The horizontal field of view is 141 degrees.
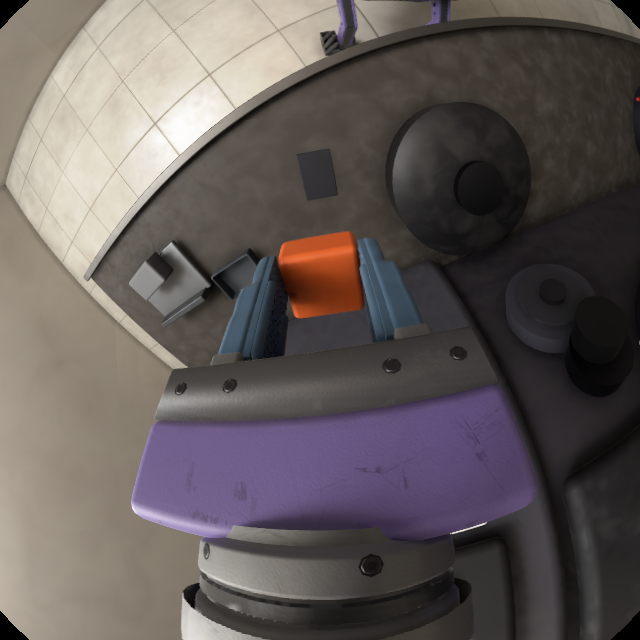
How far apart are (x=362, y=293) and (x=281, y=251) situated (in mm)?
54

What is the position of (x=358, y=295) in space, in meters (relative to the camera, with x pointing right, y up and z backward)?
(0.023, 0.015, -0.155)

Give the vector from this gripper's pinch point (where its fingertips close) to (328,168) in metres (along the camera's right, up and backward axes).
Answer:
(0.013, 0.218, -0.228)

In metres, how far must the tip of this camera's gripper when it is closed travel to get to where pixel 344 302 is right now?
0.03

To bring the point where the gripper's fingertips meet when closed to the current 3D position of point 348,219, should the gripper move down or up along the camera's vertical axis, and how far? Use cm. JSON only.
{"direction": "up", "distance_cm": 15.0}

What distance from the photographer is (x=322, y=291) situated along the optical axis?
0.501 ft

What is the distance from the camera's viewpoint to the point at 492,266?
0.41m

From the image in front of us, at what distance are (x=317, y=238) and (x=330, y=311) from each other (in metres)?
0.05

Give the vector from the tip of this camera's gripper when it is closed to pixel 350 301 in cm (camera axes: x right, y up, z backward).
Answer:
(1.8, -2.0, -0.8)

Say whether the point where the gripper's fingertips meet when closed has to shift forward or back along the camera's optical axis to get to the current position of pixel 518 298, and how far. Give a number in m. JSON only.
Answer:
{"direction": "forward", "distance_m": 0.142}

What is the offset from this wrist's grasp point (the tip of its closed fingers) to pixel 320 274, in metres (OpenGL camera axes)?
(0.000, -0.005, 0.005)

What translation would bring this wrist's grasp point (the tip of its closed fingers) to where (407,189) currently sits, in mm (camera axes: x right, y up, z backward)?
(132, 167, -195)

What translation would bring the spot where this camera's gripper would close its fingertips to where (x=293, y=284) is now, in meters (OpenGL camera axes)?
(-0.016, -0.010, 0.001)

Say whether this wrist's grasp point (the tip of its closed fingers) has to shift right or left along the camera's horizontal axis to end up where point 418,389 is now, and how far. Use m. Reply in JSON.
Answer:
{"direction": "right", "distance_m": 0.022}

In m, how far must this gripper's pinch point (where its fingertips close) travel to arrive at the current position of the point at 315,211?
0.33

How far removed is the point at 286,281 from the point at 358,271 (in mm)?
42

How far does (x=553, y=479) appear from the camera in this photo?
0.16 metres

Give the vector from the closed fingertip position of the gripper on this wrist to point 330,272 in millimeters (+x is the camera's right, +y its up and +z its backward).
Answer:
(5, -4, 6)

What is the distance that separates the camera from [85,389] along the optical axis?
3.388ft

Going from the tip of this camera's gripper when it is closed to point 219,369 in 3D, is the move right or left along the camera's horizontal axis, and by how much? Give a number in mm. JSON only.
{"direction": "left", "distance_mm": 30}
